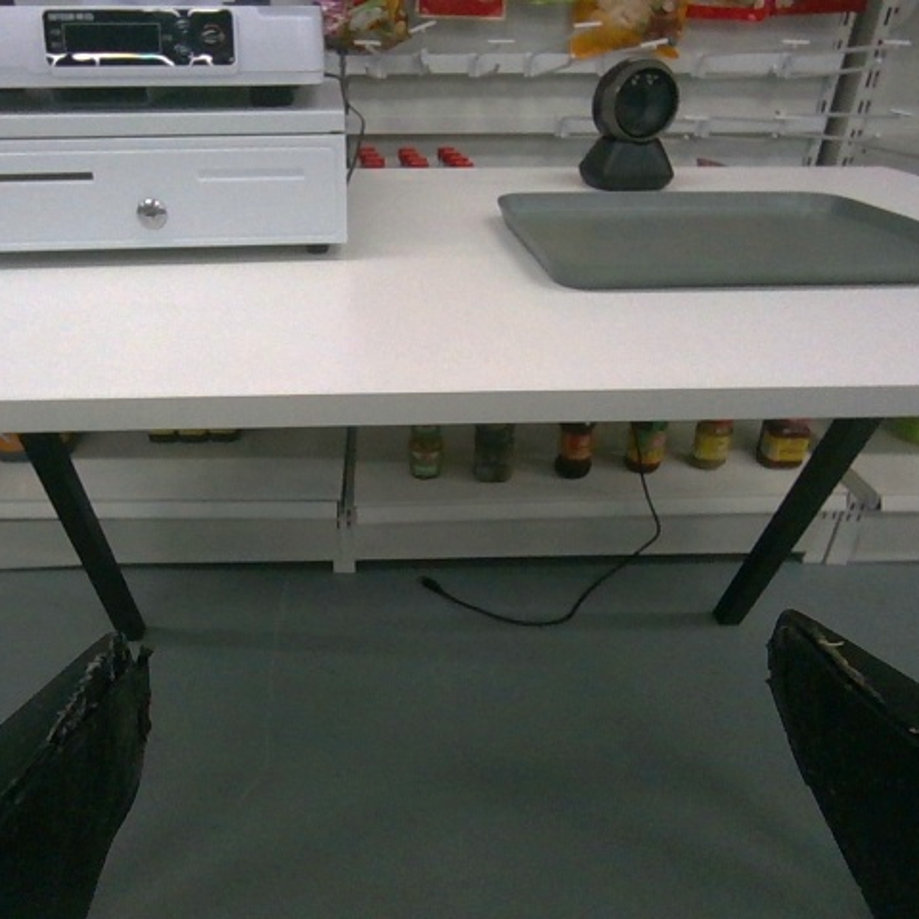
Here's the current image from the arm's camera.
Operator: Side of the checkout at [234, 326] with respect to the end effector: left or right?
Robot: left
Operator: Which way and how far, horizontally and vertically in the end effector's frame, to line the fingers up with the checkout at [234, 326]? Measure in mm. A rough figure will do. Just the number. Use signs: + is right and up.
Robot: -100, -107
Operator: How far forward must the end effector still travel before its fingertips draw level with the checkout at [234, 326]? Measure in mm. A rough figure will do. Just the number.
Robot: 415
